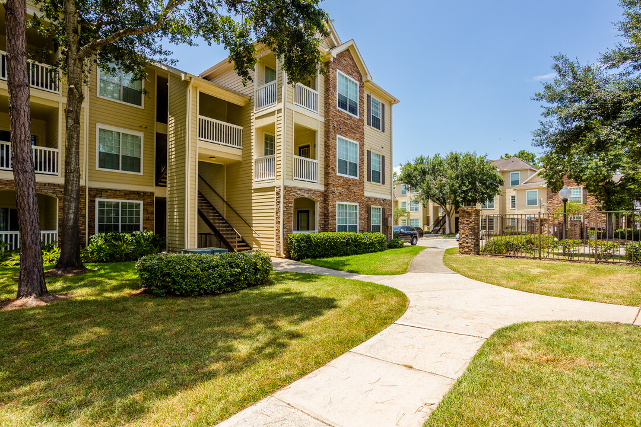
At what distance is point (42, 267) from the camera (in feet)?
20.8

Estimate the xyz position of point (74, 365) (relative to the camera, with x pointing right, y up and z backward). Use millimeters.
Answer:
(-2785, -1723, -3486)

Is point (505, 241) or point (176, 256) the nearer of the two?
point (176, 256)

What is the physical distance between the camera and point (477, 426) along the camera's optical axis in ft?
7.67

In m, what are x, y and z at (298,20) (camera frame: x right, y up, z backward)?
(-0.74, 6.41, -10.22)

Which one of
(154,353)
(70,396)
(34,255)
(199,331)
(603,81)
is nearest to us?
(70,396)

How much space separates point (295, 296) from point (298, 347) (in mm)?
2697

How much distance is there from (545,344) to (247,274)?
19.5ft

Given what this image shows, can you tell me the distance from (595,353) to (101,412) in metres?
5.09

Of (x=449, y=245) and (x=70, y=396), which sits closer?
(x=70, y=396)

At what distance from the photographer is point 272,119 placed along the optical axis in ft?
46.1

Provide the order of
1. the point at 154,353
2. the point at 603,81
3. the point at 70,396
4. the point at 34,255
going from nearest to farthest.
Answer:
1. the point at 70,396
2. the point at 154,353
3. the point at 34,255
4. the point at 603,81

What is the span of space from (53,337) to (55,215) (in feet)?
34.2

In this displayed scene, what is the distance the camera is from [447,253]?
14.2 meters

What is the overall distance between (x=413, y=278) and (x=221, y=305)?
5.23m

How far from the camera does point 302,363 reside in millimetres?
3480

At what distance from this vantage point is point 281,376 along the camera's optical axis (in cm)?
317

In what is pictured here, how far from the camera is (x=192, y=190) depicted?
516 inches

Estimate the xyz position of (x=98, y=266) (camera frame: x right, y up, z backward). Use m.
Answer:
(-7.22, -1.73, -10.03)

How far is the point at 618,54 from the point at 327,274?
1510 centimetres

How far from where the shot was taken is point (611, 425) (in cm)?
232

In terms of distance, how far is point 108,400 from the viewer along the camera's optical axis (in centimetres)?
276

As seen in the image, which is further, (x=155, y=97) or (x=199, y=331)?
(x=155, y=97)
